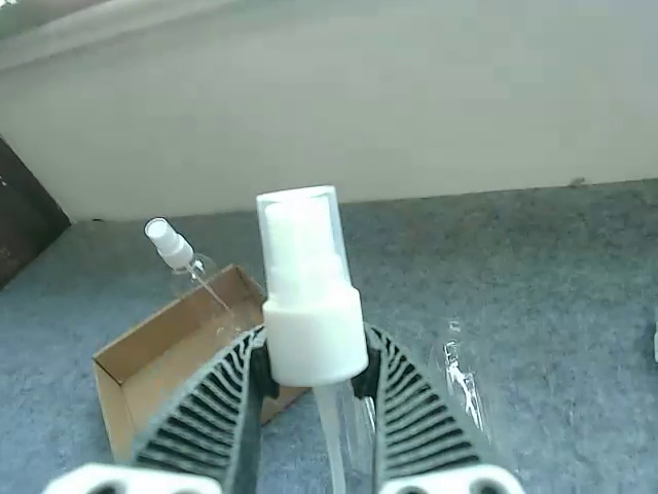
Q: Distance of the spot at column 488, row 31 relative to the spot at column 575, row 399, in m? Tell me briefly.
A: Around 0.281m.
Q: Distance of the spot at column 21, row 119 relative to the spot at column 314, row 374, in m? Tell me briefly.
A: Around 0.655m.
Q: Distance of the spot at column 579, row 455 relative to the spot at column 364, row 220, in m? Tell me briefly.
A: Around 0.297m.
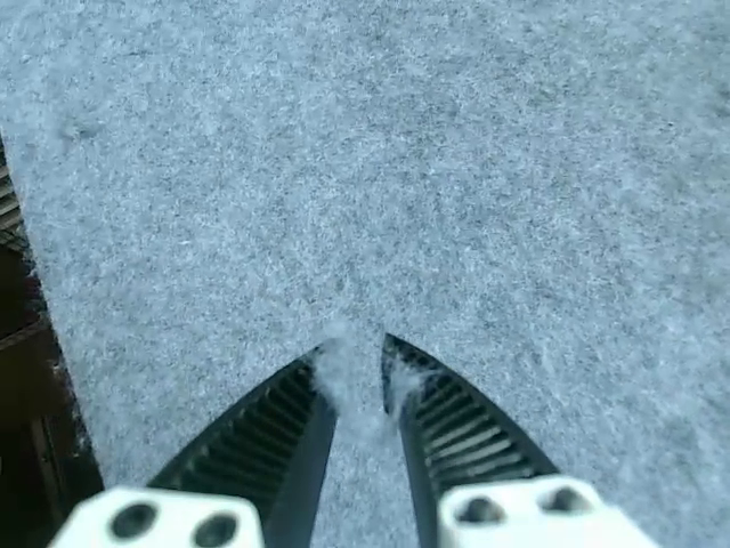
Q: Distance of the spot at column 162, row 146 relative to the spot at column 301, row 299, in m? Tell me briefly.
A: Around 0.093m.
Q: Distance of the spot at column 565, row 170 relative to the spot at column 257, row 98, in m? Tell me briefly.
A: Around 0.128m.
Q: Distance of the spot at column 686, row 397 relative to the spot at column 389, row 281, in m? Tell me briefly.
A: Around 0.101m.
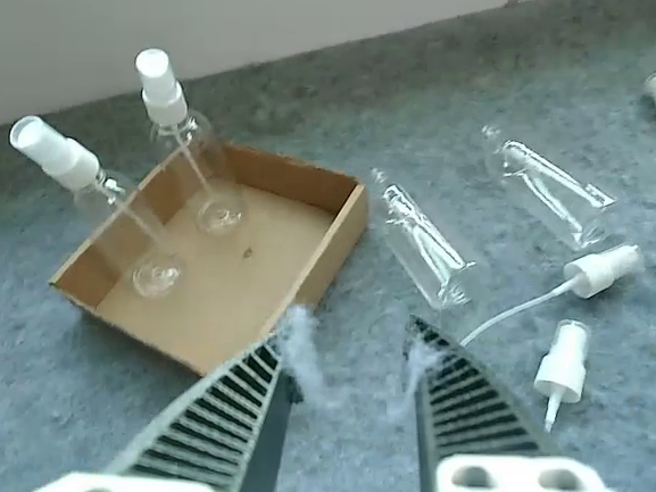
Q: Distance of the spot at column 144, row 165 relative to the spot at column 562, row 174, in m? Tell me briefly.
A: Around 0.325m.
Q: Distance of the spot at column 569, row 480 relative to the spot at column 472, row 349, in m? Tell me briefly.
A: Around 0.222m.
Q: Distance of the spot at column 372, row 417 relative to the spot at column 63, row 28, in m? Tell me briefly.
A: Around 0.410m.
